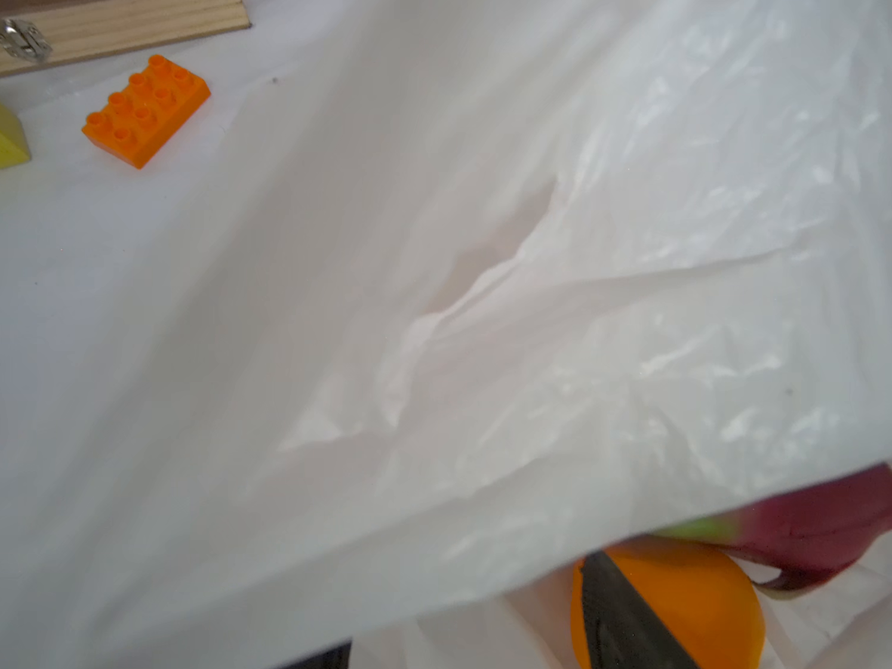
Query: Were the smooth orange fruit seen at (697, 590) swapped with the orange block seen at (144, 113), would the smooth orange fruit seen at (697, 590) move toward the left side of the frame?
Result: Yes
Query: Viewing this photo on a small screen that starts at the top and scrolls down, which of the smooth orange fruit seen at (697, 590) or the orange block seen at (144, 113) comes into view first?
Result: The orange block
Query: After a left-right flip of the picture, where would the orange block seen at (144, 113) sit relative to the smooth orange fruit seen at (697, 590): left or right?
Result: Right
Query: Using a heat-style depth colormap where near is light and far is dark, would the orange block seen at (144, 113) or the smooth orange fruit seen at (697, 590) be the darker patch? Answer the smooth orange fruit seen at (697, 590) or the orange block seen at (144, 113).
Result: The orange block
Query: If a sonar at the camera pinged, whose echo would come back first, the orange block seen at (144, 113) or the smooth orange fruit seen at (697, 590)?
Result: The smooth orange fruit
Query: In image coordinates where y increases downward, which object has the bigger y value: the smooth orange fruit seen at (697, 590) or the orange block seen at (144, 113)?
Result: The smooth orange fruit
